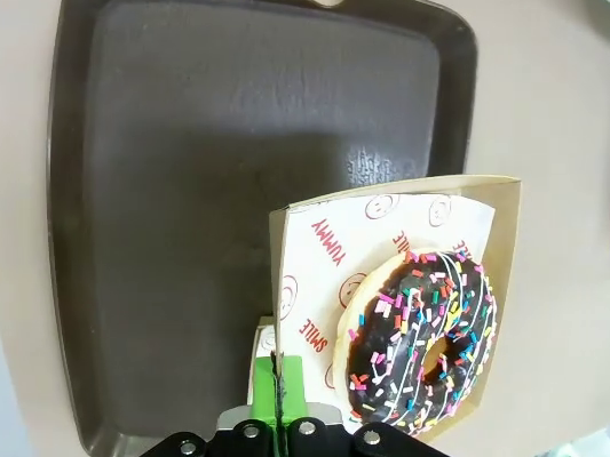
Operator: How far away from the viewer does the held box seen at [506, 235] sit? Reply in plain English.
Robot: The distance from the camera to the held box seen at [506, 235] comes out to 7.5 inches.
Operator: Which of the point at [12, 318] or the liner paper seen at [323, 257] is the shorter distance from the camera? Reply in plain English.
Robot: Checking the point at [12, 318] against the liner paper seen at [323, 257], the one with less depth is the liner paper seen at [323, 257].
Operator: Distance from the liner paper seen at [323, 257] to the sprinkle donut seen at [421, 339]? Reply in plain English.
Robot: The liner paper seen at [323, 257] lies at a distance from the sprinkle donut seen at [421, 339] of about 2.2 inches.
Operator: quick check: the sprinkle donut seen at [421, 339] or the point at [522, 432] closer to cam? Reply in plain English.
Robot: In this photo, of the sprinkle donut seen at [421, 339] and the point at [522, 432], the one closer to the camera is the sprinkle donut seen at [421, 339].
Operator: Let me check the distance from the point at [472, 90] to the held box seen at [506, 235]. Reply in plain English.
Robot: The actual distance between the point at [472, 90] and the held box seen at [506, 235] is close to 5.3 inches.
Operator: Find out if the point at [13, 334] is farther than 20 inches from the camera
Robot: no
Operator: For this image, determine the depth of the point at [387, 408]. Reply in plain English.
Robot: From the lens, the point at [387, 408] is about 6.5 inches away.
